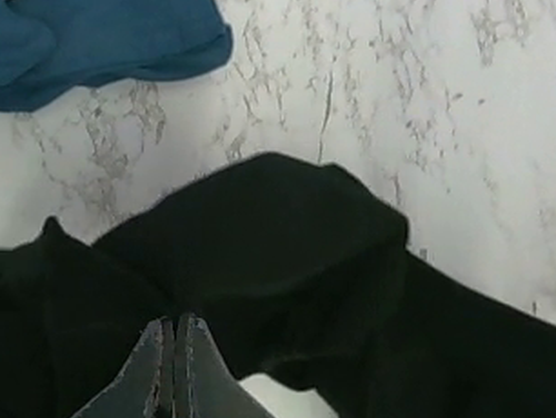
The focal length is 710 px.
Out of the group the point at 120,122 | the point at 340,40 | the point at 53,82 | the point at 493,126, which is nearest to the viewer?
the point at 53,82

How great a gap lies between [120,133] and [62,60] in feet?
0.229

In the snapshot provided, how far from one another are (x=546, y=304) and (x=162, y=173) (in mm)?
380

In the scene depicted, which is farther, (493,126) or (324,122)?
(493,126)

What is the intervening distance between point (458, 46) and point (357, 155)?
0.147 meters

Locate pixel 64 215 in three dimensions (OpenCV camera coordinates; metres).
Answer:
(-0.153, 0.004, 0.496)

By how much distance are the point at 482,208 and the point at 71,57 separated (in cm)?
38.1

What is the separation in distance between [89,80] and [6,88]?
2.36 inches

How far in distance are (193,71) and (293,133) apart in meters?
0.100

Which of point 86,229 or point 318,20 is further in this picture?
point 318,20

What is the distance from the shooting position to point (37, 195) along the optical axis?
487 mm

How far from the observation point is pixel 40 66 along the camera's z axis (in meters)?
0.469

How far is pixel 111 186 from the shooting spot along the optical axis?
512 mm

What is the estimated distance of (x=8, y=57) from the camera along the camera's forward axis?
443mm

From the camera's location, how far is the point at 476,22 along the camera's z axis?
67.2 centimetres

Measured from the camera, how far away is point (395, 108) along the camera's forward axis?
626 mm

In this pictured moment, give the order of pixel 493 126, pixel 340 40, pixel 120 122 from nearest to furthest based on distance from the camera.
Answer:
1. pixel 120 122
2. pixel 340 40
3. pixel 493 126

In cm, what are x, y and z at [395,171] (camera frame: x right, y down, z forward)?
(9.7, -3.1, 62.1)

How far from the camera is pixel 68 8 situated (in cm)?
47.8

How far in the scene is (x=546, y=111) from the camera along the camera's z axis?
2.294 feet

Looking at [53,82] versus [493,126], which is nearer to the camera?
[53,82]

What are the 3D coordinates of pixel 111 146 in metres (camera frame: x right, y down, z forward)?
(-0.122, -0.046, 0.514)

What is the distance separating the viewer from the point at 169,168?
0.532 m
